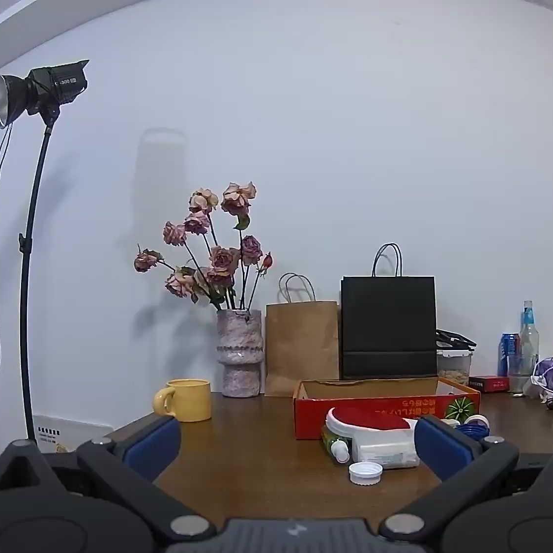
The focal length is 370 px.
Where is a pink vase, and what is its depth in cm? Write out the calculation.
Pixel: (241, 353)
Edge pixels: (217, 353), (263, 353)
Apparent size = 263 - 217 = 46 px
True size ≈ 12.4 cm
Distance = focal length × true size / apparent size = 370 × 12.4 / 46 = 99.7 cm
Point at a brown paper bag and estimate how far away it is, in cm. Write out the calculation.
Pixel: (301, 331)
Edge pixels: (265, 334), (337, 335)
Apparent size = √((337 - 265)² + (335 - 334)²) = 72 px
True size ≈ 20.7 cm
Distance = focal length × true size / apparent size = 370 × 20.7 / 72 = 106.4 cm
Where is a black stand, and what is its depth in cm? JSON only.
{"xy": [25, 240], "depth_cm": 79.0}
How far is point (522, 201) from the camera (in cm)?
100.0
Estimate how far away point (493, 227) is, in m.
1.012
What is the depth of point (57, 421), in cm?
115.1
